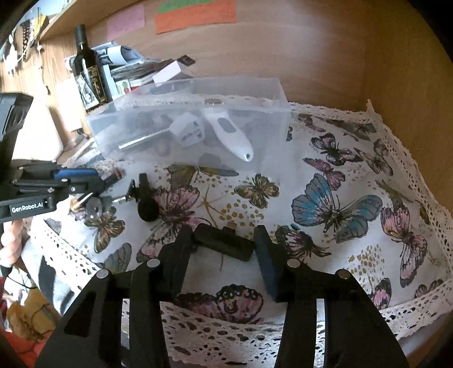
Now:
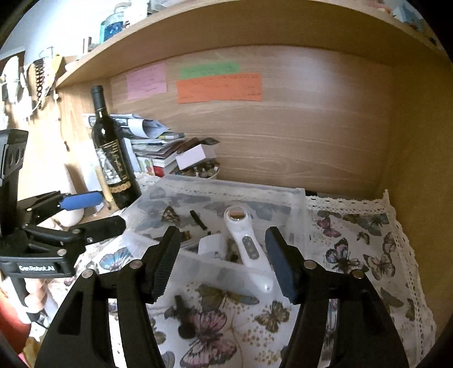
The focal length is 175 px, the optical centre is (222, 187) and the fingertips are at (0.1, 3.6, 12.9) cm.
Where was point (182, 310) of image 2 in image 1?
[146, 189]
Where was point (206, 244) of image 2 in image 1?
[177, 124]
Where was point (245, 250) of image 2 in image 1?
[220, 128]
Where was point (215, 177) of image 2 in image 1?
[191, 90]
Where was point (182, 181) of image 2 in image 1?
[158, 95]
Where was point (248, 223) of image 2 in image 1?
[224, 108]
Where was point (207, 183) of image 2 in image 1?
[183, 92]
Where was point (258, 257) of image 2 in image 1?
[235, 131]
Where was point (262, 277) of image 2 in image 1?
[240, 148]
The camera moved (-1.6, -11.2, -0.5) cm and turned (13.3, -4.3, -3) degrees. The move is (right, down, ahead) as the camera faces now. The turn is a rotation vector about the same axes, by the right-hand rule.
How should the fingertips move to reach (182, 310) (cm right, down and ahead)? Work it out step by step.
Same point in image 1: (146, 189)
Lens distortion: too large to triangulate
Depth by eye: about 17.2 cm
Right of the camera: about -4.9 cm
Down from the camera: about 15.1 cm
Offset = (right, down, depth) - fingertips = (-4.9, 15.1, 17.2) - (0.1, 3.6, 12.9) = (-5.0, 11.5, 4.3) cm
If I closed now, would that point be between the fingertips? no
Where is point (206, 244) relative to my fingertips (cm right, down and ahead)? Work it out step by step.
Same point in image 1: (177, 124)
Lens distortion: too large to triangulate
Depth by eye: about 22.8 cm
Right of the camera: about -2.2 cm
Down from the camera: about 7.7 cm
Offset = (right, down, depth) - fingertips = (-2.2, 7.7, 22.8) - (0.1, 3.6, 12.9) = (-2.3, 4.1, 9.9) cm
If I closed now, would that point be between the fingertips? no
